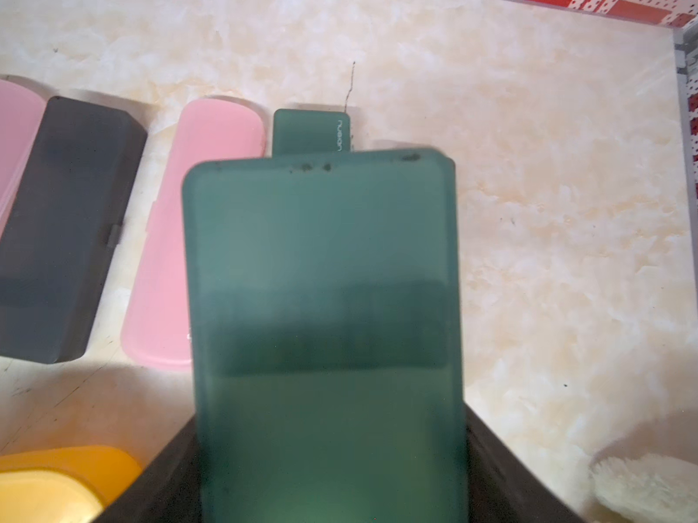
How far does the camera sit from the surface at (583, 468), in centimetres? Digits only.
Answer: 28
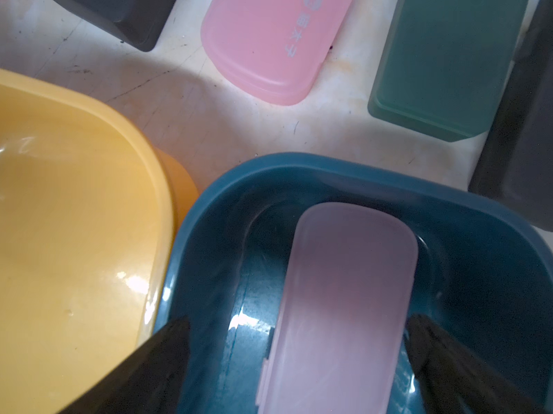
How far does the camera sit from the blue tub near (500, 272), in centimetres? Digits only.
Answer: 11
